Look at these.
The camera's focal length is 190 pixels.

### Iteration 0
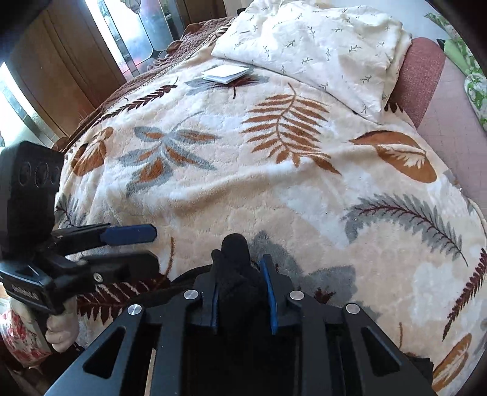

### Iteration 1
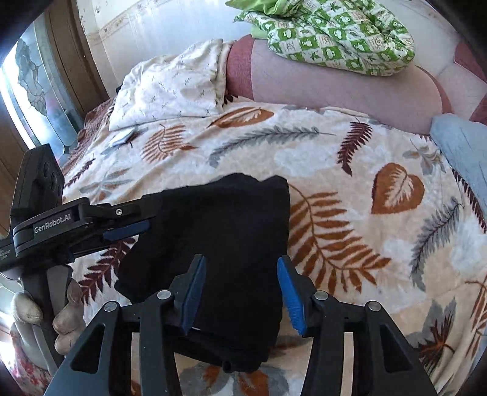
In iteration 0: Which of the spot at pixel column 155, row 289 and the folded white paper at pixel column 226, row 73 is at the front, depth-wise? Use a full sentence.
Depth-wise, of the spot at pixel column 155, row 289 and the folded white paper at pixel column 226, row 73, the nearer is the spot at pixel column 155, row 289.
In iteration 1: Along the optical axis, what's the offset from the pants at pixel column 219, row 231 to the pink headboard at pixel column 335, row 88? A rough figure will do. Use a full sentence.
Along the optical axis, the pink headboard at pixel column 335, row 88 is offset behind the pants at pixel column 219, row 231 by 19cm.
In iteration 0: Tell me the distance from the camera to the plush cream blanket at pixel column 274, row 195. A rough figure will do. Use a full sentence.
The plush cream blanket at pixel column 274, row 195 sits 19cm from the camera.
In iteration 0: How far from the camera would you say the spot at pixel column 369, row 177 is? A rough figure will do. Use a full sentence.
The spot at pixel column 369, row 177 sits 19cm from the camera.
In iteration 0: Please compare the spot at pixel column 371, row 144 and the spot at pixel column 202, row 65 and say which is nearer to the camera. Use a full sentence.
In the depth comparison of the spot at pixel column 371, row 144 and the spot at pixel column 202, row 65, the closer one is the spot at pixel column 371, row 144.
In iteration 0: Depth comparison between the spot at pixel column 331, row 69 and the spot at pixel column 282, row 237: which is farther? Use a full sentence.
Of the spot at pixel column 331, row 69 and the spot at pixel column 282, row 237, the one farther from the camera is the spot at pixel column 331, row 69.
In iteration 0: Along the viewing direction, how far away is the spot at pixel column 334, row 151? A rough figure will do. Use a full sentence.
The spot at pixel column 334, row 151 sits 20cm from the camera.
